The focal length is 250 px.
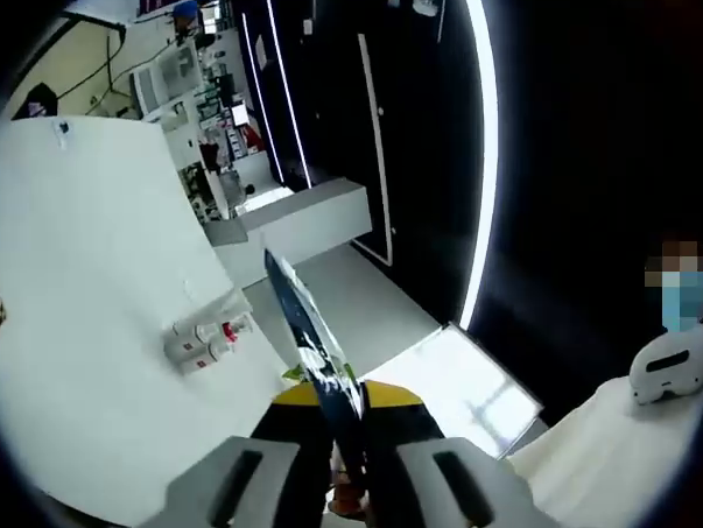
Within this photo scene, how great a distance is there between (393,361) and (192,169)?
3.130m

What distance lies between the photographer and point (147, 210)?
0.444 m

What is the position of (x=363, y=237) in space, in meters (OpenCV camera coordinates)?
(0.199, -0.459, 4.192)

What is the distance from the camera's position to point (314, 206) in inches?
117.63

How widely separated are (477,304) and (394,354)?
3.730ft

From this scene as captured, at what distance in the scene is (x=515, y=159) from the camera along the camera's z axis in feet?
4.678

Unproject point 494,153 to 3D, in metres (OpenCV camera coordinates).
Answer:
(0.980, -0.764, 1.354)

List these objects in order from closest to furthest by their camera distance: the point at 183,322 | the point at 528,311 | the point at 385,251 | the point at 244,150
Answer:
1. the point at 183,322
2. the point at 528,311
3. the point at 385,251
4. the point at 244,150

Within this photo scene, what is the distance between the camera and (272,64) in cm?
391.6

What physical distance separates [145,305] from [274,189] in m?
5.407

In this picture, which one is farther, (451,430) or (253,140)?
(253,140)

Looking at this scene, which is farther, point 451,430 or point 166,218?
point 451,430

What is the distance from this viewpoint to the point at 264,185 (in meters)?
5.112

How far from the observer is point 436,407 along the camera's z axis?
2.184m

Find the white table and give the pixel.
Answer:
[78, 246]

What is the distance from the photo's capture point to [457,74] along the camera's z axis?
1469 millimetres

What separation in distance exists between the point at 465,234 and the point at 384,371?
176.0 centimetres

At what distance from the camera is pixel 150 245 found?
1.380 feet

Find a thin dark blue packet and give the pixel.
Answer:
(306,322)
